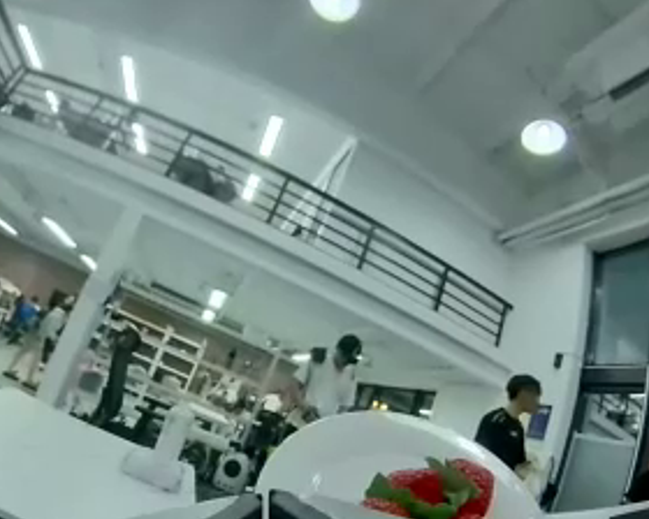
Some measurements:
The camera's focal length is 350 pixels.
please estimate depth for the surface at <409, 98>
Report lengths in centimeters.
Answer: 531.9 cm
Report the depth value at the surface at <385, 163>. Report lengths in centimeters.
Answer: 537.2 cm
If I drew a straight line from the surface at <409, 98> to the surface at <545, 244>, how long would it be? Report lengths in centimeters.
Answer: 310.2 cm
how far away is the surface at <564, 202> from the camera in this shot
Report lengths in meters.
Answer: 5.248 m
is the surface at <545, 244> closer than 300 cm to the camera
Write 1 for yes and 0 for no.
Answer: 0
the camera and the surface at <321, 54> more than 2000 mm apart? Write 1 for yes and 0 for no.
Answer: 1
